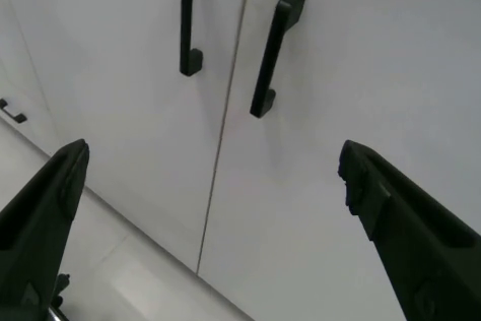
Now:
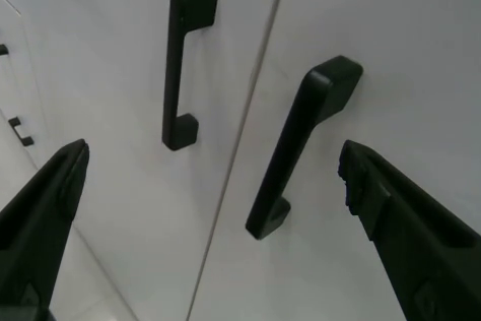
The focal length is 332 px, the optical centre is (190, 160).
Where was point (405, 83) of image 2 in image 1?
[328, 0]
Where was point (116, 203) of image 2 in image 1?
[130, 145]
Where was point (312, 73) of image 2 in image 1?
[280, 2]
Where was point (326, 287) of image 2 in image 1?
[304, 141]
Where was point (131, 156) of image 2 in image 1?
[144, 98]
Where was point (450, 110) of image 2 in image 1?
[351, 10]
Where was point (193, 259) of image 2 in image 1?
[207, 164]
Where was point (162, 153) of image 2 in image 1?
[174, 86]
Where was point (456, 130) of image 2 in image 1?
[355, 20]
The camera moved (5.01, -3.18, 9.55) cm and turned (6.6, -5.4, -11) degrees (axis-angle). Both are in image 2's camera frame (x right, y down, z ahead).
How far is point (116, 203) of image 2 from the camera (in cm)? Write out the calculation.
In image 1: (130, 145)
Lens distortion: small
Corrected for the turn = (130, 145) rotated by (-6.6, 5.4, 11) degrees = (162, 175)
Disparity in x = 162 - 116 = 46 px
Pixels from centre = 162 - 190 = -28 px
Depth = (focal length × move right - pixels from centre × move ahead) / disparity = (332 × 5.01 - (-28) × 9.55) / 46 = (1663.32 - (-267.4)) / 46 = 1930.72 / 46 = 42.0 cm
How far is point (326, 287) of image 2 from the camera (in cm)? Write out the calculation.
In image 1: (304, 141)
Lens distortion: small
Corrected for the turn = (304, 141) rotated by (-6.6, 5.4, 11) degrees = (339, 205)
Disparity in y = 205 - 287 = -82 px
Pixels from centre = 205 - 160 = 45 px
Depth = (focal length × move down - pixels from centre × move ahead) / disparity = (332 × (-3.18) - 45 × 9.55) / (-82) = (-1055.76 - 429.75) / (-82) = -1485.51 / (-82) = 18.1 cm
